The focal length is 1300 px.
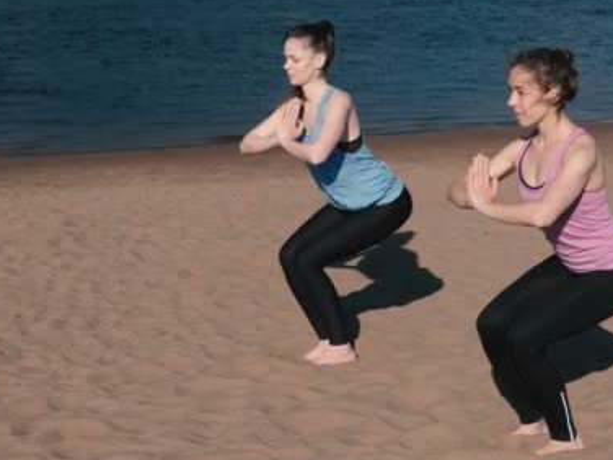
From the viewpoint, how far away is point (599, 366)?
7.08m

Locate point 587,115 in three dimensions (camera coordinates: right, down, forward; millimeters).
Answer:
(4135, -1690, 19035)

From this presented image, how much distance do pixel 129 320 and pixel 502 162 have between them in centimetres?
348

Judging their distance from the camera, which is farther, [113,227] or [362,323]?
[113,227]

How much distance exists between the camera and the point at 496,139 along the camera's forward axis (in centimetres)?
1668

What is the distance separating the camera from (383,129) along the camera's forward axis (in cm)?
1794

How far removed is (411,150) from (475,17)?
1805 centimetres

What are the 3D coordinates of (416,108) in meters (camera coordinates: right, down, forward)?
(1.67, -1.84, 19.66)

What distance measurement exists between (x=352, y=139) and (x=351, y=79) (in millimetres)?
16221

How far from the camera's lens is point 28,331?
26.3 ft

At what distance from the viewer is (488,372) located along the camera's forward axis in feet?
22.9

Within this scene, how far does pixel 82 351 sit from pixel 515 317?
3.07 meters

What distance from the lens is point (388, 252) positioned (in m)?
10.0

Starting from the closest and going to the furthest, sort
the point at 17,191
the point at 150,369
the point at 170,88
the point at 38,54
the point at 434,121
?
the point at 150,369
the point at 17,191
the point at 434,121
the point at 170,88
the point at 38,54

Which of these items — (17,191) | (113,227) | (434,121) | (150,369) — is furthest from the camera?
(434,121)

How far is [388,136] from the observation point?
17.3 meters

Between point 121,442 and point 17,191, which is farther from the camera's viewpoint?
point 17,191

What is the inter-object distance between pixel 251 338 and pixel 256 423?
5.43 feet

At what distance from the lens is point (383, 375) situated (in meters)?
7.00

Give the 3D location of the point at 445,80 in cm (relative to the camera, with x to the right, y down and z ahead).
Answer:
(242, -258, 2246)

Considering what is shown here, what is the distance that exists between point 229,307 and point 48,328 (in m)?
1.19

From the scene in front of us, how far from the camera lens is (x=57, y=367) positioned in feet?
23.8

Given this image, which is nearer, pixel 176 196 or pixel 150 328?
pixel 150 328
